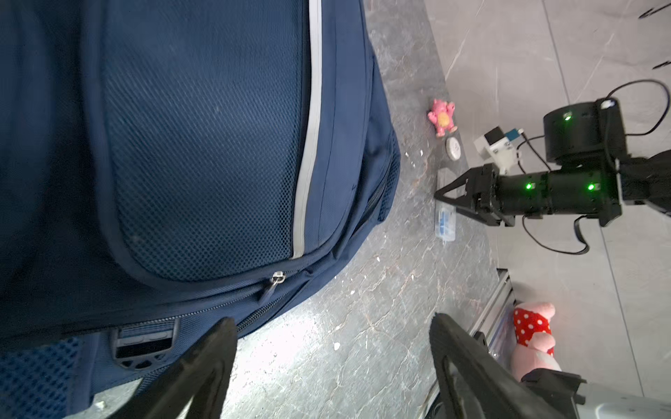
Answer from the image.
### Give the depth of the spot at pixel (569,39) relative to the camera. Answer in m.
0.420 meters

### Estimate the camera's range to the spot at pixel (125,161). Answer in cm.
9.4 centimeters

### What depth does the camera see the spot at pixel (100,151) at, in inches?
3.5 inches

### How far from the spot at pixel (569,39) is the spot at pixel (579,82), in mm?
74 millimeters

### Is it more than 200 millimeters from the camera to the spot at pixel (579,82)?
Yes

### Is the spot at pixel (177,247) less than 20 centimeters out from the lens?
Yes

